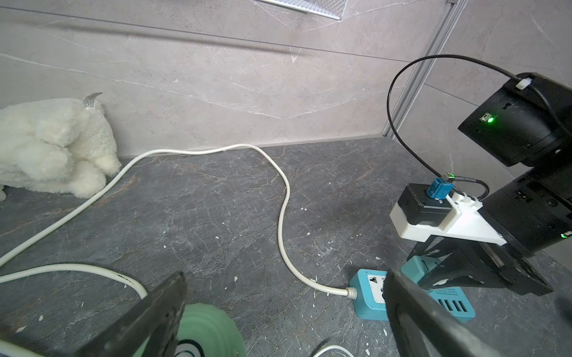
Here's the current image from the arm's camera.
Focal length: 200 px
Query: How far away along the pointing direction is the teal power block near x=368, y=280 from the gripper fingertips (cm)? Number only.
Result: 12.0
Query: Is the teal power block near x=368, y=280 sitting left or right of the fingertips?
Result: right
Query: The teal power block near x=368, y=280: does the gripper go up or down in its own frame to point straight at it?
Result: down
